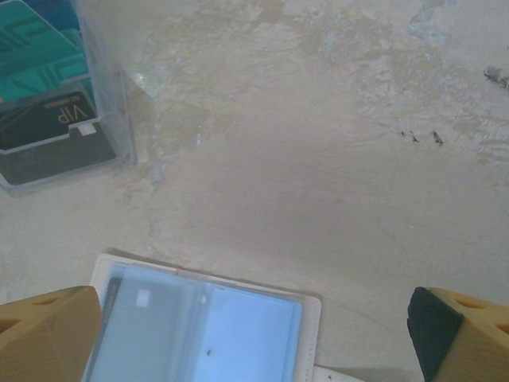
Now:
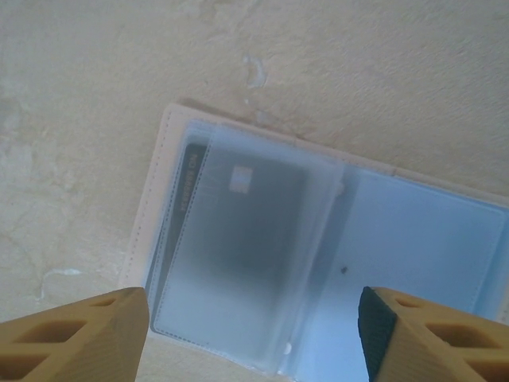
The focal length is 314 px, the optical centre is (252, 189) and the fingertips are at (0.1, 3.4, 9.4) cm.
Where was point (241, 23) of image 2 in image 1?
[146, 202]
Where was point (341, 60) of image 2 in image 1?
[203, 220]
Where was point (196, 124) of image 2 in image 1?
[116, 265]
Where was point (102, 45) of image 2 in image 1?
[62, 219]
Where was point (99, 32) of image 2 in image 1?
[62, 211]
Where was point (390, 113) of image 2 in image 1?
[232, 249]
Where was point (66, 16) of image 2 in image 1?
[42, 203]
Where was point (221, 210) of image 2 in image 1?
[130, 320]
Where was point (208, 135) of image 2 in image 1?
[123, 272]
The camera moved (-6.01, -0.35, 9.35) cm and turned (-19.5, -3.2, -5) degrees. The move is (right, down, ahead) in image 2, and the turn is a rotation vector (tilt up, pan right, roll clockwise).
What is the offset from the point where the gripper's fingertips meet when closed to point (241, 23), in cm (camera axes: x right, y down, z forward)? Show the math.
In image 1: (146, 202)
Lens distortion: small
With the camera's turn undone = (146, 202) rotated by (19.5, 3.2, 5) degrees = (165, 84)
Parallax in x = 165 - 241 = -76 px
Pixels from centre = 165 - 252 = -87 px
Depth = (focal length * move right - pixels from centre * move ahead) / parallax = (314 * (-6.01) - (-87) * 9.35) / (-76) = (-1887.14 - (-813.45)) / (-76) = -1073.69 / (-76) = 14.1 cm
Right of the camera = (x - centre x) * depth / focal length = (241 - 252) * 14.1 / 314 = -0.5 cm
Down from the camera = (y - centre y) * depth / focal length = (23 - 189) * 14.1 / 314 = -7.5 cm
From the fingertips = (right, down, depth) - fingertips = (-0.5, -7.5, 14.1) - (0.1, 3.4, 9.4) = (-0.6, -10.9, 4.7) cm
If I closed now, would that point be between the fingertips? no
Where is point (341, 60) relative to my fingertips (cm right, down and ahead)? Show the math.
In image 1: (203, 220)
Lens distortion: small
With the camera's turn undone = (203, 220) rotated by (19.5, 3.2, 5) degrees = (222, 108)
Parallax in x = 222 - 341 = -119 px
Pixels from centre = 222 - 252 = -30 px
Depth = (focal length * move right - pixels from centre * move ahead) / parallax = (314 * (-6.01) - (-30) * 9.35) / (-119) = (-1887.14 - (-280.5)) / (-119) = -1606.64 / (-119) = 13.5 cm
Right of the camera = (x - centre x) * depth / focal length = (341 - 252) * 13.5 / 314 = 3.8 cm
Down from the camera = (y - centre y) * depth / focal length = (60 - 189) * 13.5 / 314 = -5.5 cm
From the fingertips = (right, down, depth) - fingertips = (3.8, -5.5, 13.5) - (0.1, 3.4, 9.4) = (3.7, -8.9, 4.1) cm
If I closed now, would that point be between the fingertips? no
